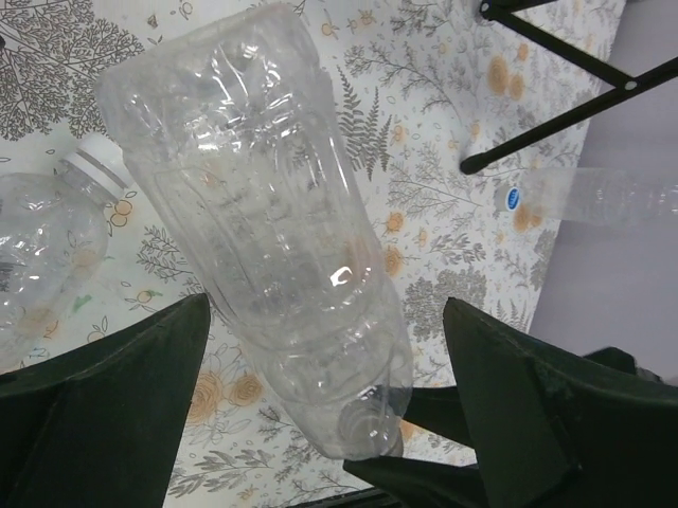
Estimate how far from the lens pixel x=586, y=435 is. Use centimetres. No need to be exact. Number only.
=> 6
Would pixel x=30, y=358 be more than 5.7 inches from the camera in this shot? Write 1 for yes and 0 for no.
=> 1
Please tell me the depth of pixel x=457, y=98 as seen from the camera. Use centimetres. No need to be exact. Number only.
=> 41
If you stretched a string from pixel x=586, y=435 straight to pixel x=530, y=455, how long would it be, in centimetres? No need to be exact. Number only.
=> 2
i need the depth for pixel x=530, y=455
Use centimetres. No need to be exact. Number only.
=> 8
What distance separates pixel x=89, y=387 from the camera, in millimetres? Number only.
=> 77
